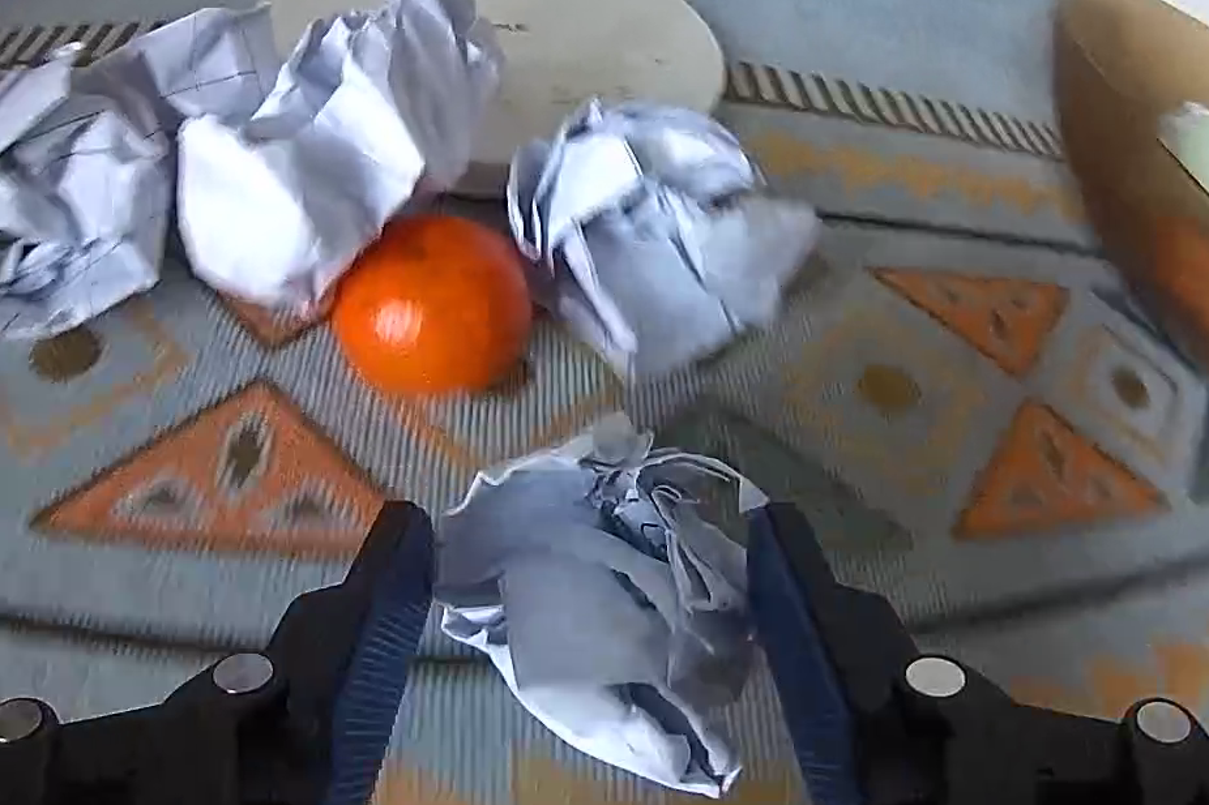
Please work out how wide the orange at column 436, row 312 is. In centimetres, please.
The orange at column 436, row 312: about 3.9 centimetres.
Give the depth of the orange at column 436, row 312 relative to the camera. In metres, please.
Maybe 0.152 metres.
